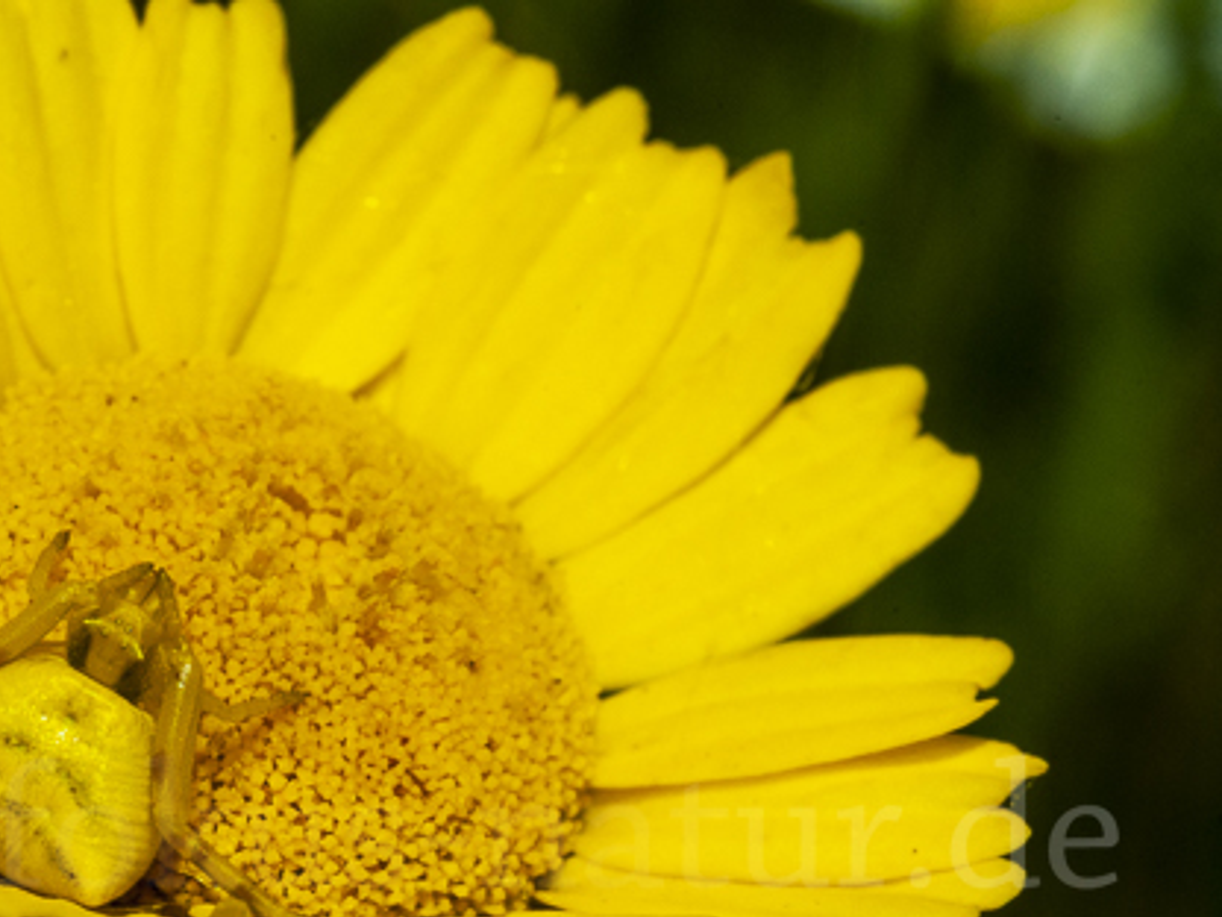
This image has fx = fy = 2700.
lens-to-yellow petal at <785, 912> distance ... 64 millimeters.
breadth of the flower center ... 17 millimeters.
the crab spider camera depth ... 59 millimeters.
